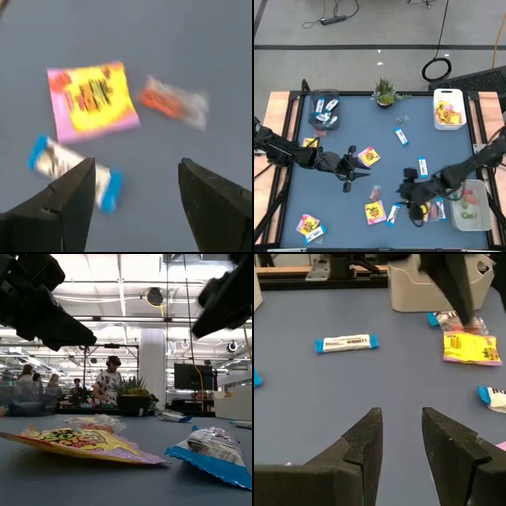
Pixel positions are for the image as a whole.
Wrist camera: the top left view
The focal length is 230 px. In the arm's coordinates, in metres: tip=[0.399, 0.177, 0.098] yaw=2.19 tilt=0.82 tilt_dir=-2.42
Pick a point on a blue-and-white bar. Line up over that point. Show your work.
Blue-and-white bar: pixel (57, 159)
Going straight down, the gripper lands at: (142, 197)
Offset right in the picture ≈ -0.073 m
Offset up in the picture ≈ 0.031 m
Picture right, in the arm's axes = (cos(yaw), sin(yaw)) = (cos(2.19), sin(2.19)) = (-0.580, 0.814)
Picture up, in the arm's axes = (-sin(yaw), cos(yaw)) = (-0.814, -0.580)
Move = offset right × picture right + offset up × picture up = -0.073 × (-0.580, 0.814) + 0.031 × (-0.814, -0.580) = (0.017, -0.077) m
Target = tip + move = (0.399, 0.177) + (0.017, -0.077) = (0.416, 0.100) m
Distance to move = √(0.017² + (-0.077)²) = 0.079 m
Already lined up (within 0.02 m)? 0.079 ≥ 0.02, so no
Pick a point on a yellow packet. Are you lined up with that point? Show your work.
Yellow packet: pixel (93, 99)
Going straight down, the gripper lands at: (142, 197)
Offset right in the picture ≈ -0.044 m
Offset up in the picture ≈ 0.094 m
Picture right, in the arm's axes = (cos(yaw), sin(yaw)) = (cos(2.19), sin(2.19)) = (-0.580, 0.814)
Picture up, in the arm's axes = (-sin(yaw), cos(yaw)) = (-0.814, -0.580)
Move = offset right × picture right + offset up × picture up = -0.044 × (-0.580, 0.814) + 0.094 × (-0.814, -0.580) = (-0.051, -0.090) m
Target = tip + move = (0.399, 0.177) + (-0.051, -0.090) = (0.348, 0.087) m
Distance to move = √((-0.051)² + (-0.090)²) = 0.103 m
Lined up (within 0.02 m)? 0.103 ≥ 0.02, so no
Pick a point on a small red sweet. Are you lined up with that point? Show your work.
Small red sweet: pixel (173, 103)
Going straight down, the gripper lands at: (142, 197)
Offset right in the picture ≈ 0.036 m
Offset up in the picture ≈ 0.092 m
Picture right, in the arm's axes = (cos(yaw), sin(yaw)) = (cos(2.19), sin(2.19)) = (-0.580, 0.814)
Picture up, in the arm's axes = (-sin(yaw), cos(yaw)) = (-0.814, -0.580)
Move = offset right × picture right + offset up × picture up = 0.036 × (-0.580, 0.814) + 0.092 × (-0.814, -0.580) = (-0.096, -0.024) m
Target = tip + move = (0.399, 0.177) + (-0.096, -0.024) = (0.303, 0.153) m
Distance to move = √((-0.096)² + (-0.024)²) = 0.099 m
Lined up (within 0.02 m)? 0.099 ≥ 0.02, so no
